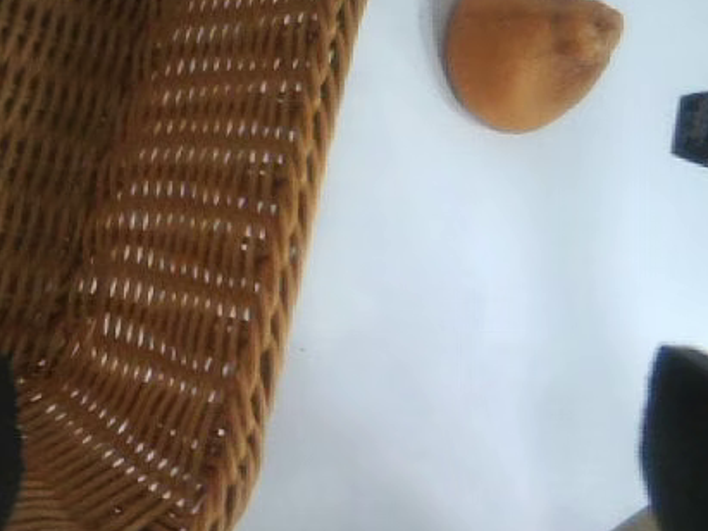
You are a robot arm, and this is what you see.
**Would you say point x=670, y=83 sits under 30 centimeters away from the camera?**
no

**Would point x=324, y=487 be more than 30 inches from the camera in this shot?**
no

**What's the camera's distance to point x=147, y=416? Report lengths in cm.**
27.0 centimeters

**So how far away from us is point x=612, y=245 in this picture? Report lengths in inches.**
22.3 inches

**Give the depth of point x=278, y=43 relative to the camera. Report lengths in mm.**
284 millimeters

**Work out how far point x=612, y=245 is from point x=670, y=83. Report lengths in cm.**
12.7 centimeters

